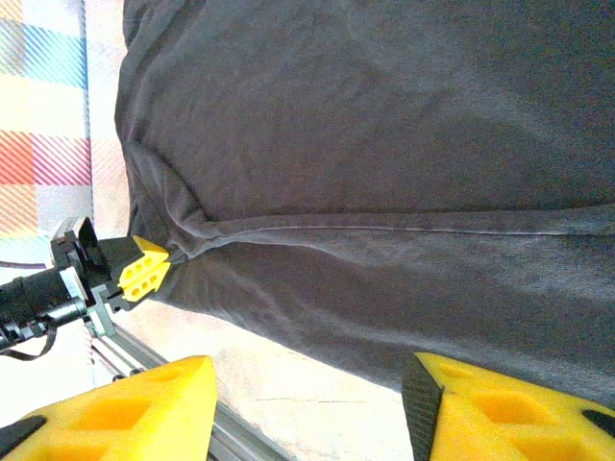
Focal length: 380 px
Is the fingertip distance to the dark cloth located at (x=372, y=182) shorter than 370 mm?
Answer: yes
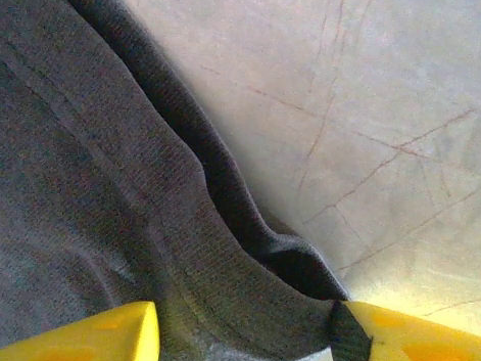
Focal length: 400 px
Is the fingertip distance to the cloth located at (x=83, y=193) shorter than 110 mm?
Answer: yes
